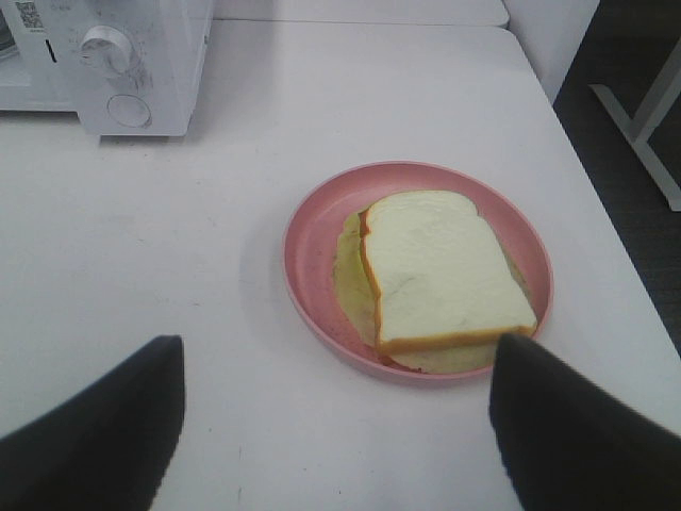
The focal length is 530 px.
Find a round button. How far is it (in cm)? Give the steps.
Location: (129, 111)
Edges: (109, 111), (149, 111)
Span in the image = 149 - 109 = 40 px
Actual span: about 3.5 cm
Depth = focal length * actual span / span in the image = 530 * 3.5 / 40 = 46.4 cm
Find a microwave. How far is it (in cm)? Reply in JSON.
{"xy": [119, 63], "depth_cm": 42.5}
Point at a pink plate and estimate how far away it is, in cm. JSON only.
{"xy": [315, 226], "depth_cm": 45.1}
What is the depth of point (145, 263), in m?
0.43
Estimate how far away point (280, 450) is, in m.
0.34
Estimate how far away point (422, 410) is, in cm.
36.4
